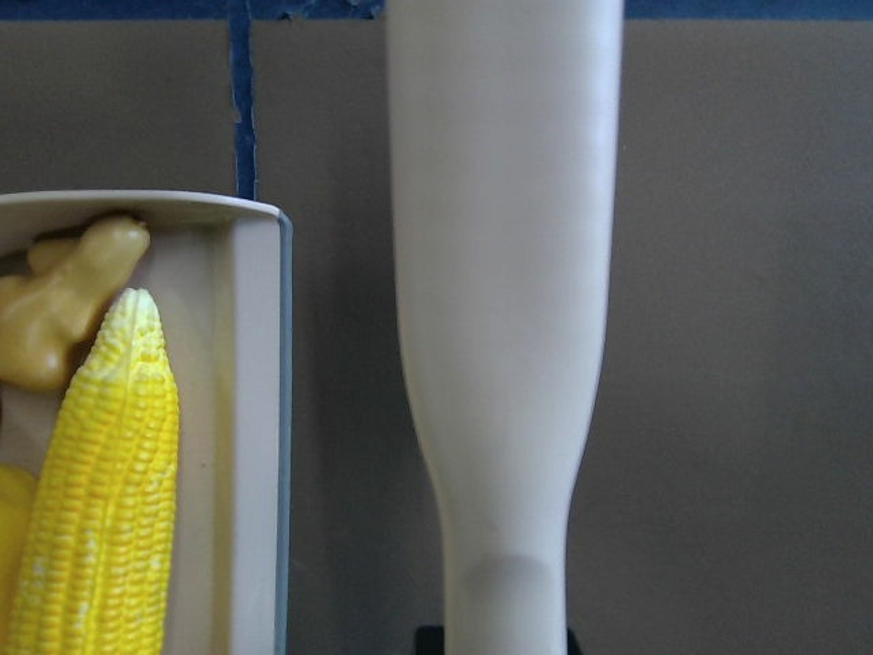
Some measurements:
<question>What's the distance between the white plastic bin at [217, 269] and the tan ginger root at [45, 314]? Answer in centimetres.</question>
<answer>6.4 cm.</answer>
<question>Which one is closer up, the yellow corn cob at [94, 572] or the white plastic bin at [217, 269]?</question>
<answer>The yellow corn cob.</answer>
